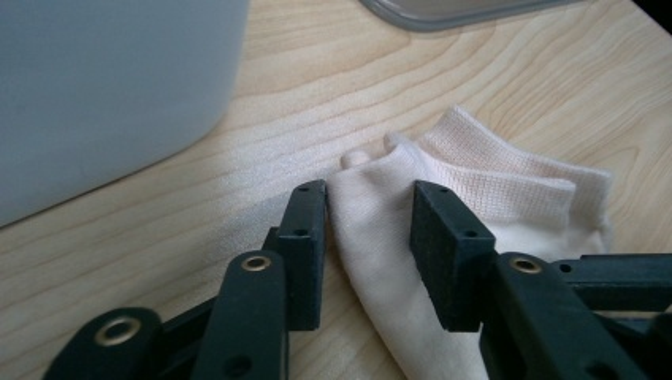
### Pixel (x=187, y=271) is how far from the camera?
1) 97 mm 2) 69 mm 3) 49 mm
1

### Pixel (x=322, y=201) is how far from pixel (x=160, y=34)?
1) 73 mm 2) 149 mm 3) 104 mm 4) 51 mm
4

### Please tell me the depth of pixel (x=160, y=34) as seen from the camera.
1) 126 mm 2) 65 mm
2

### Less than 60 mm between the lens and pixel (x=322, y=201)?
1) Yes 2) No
2

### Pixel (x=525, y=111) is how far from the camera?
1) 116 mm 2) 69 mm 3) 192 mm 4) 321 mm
3

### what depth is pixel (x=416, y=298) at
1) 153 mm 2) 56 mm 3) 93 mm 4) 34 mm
3

